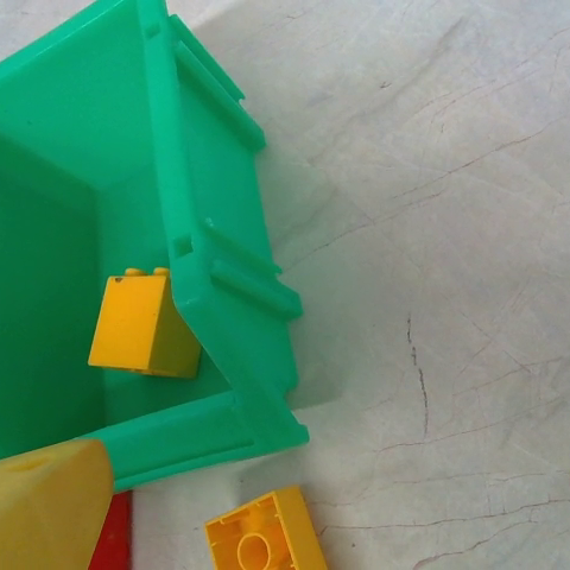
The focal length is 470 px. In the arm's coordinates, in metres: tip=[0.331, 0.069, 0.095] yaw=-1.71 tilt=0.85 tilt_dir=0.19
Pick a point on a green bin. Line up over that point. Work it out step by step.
Green bin: pixel (214, 273)
Spot straight below the gripper: (423, 455)
Gap right in the picture ~ -0.044 m
Gap up in the picture ~ 0.051 m
Picture right, in the arm's axes = (cos(yaw), sin(yaw)) = (cos(-1.71), sin(-1.71)) = (-0.139, -0.990)
Picture up, in the arm's axes = (-sin(yaw), cos(yaw)) = (0.990, -0.139)
Move = gap right * picture right + gap up * picture up = -0.044 * (-0.139, -0.990) + 0.051 * (0.990, -0.139) = (0.057, 0.036) m
New position = tip + move = (0.331, 0.069) + (0.057, 0.036) = (0.388, 0.105) m
Distance to move = sqrt(0.057**2 + 0.036**2) = 0.067 m
Lined up to begin with (within 0.02 m)? 0.067 >= 0.02, so no
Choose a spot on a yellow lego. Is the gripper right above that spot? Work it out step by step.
Yellow lego: pixel (143, 327)
Spot straight below the gripper: (423, 455)
Gap right in the picture ~ -0.102 m
Gap up in the picture ~ 0.049 m
Picture right, in the arm's axes = (cos(yaw), sin(yaw)) = (cos(-1.71), sin(-1.71)) = (-0.139, -0.990)
Picture up, in the arm's axes = (-sin(yaw), cos(yaw)) = (0.990, -0.139)
Move = gap right * picture right + gap up * picture up = -0.102 * (-0.139, -0.990) + 0.049 * (0.990, -0.139) = (0.063, 0.094) m
New position = tip + move = (0.331, 0.069) + (0.063, 0.094) = (0.394, 0.163) m
Distance to move = sqrt(0.063**2 + 0.094**2) = 0.113 m
Lined up (within 0.02 m)? 0.113 >= 0.02, so no
